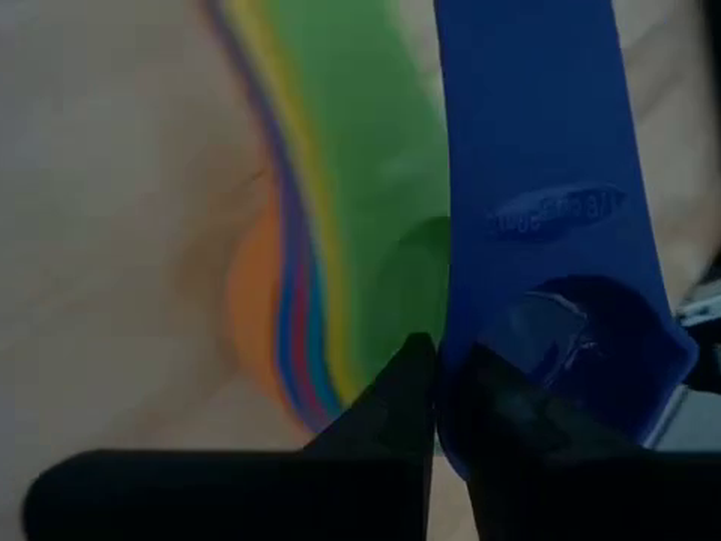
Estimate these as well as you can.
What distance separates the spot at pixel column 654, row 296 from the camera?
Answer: It's about 9.4 cm away.
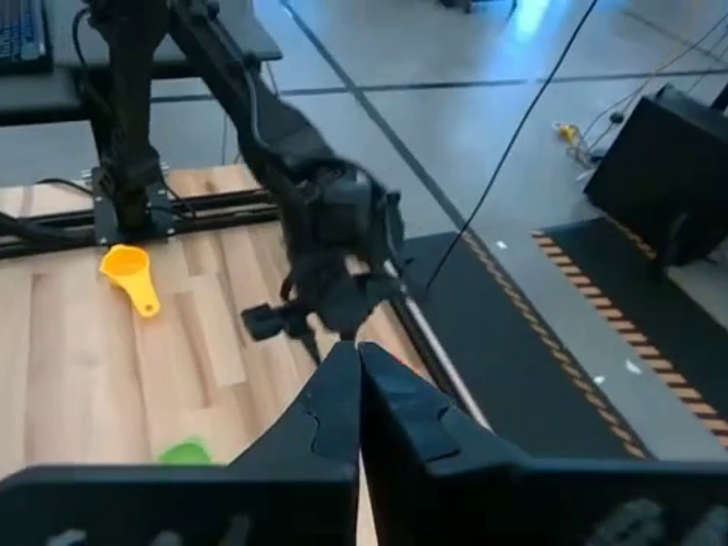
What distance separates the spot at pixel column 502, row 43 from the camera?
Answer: It's about 398.1 cm away.
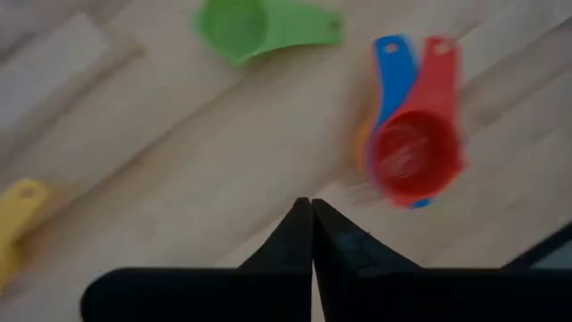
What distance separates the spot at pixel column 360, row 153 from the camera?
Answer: It's about 29.8 cm away.
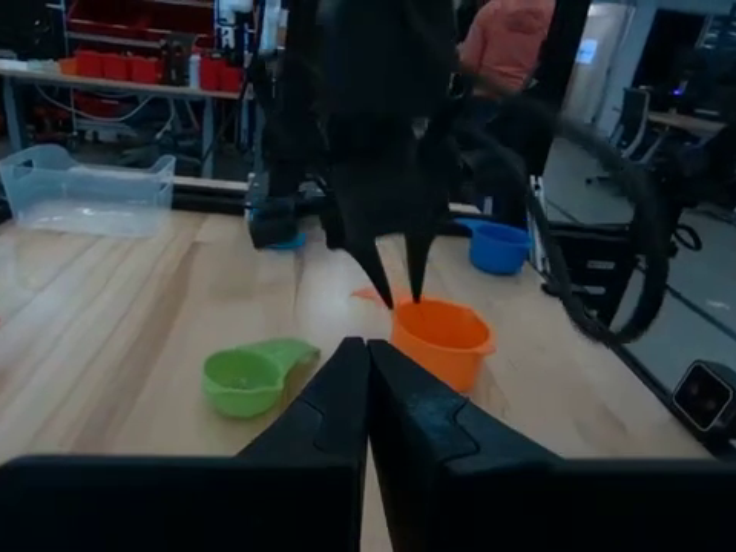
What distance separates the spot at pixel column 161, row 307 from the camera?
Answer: It's about 48.2 cm away.
